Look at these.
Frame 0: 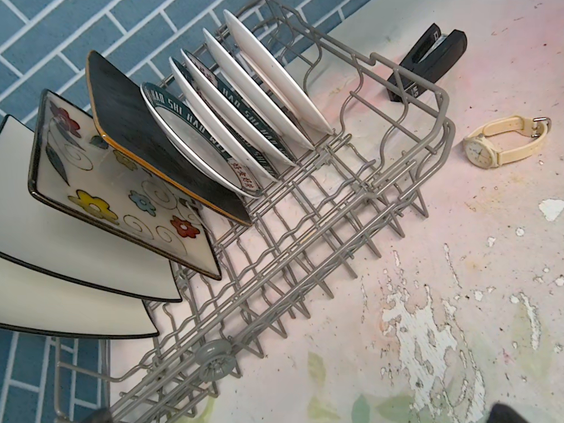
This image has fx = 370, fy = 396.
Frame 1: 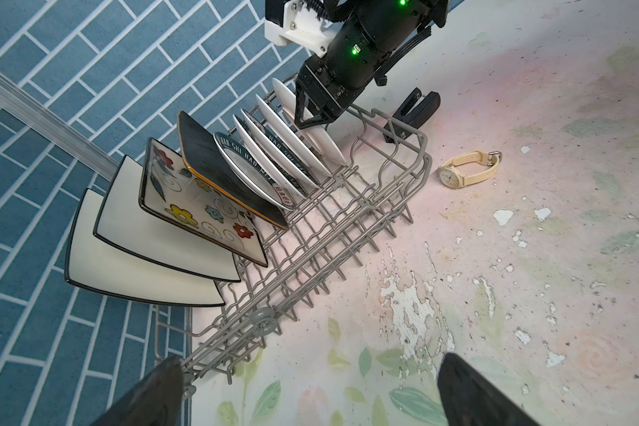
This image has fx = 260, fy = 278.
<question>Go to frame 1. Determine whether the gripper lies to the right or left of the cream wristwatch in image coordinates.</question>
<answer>left</answer>
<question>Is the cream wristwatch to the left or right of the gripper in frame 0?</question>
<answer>right</answer>
